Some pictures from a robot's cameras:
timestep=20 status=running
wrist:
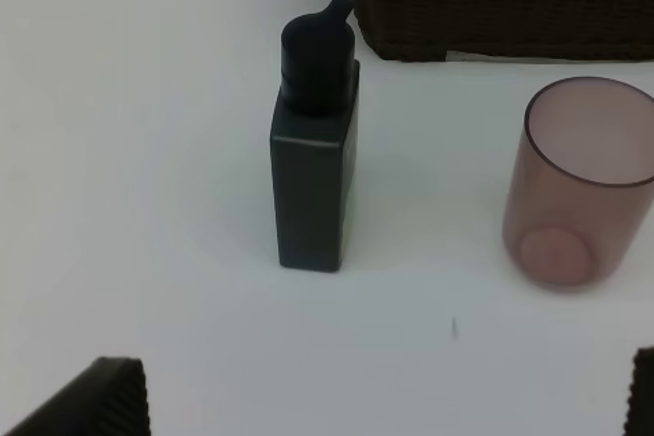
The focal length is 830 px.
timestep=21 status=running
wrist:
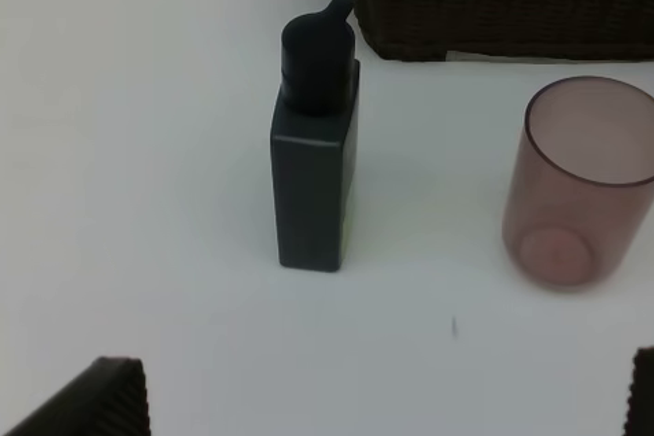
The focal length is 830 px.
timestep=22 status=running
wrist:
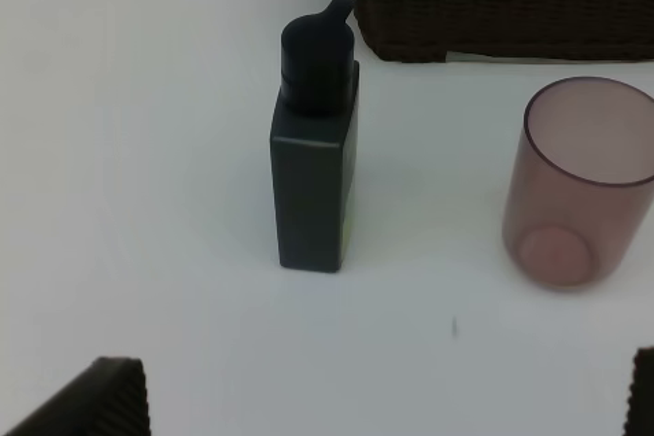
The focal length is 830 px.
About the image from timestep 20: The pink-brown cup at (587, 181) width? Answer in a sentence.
That'd be about 2.5 inches.
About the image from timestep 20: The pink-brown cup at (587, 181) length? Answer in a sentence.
It measures roughly 4.3 inches.
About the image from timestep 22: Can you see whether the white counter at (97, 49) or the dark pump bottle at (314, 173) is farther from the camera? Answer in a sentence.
My answer is the white counter.
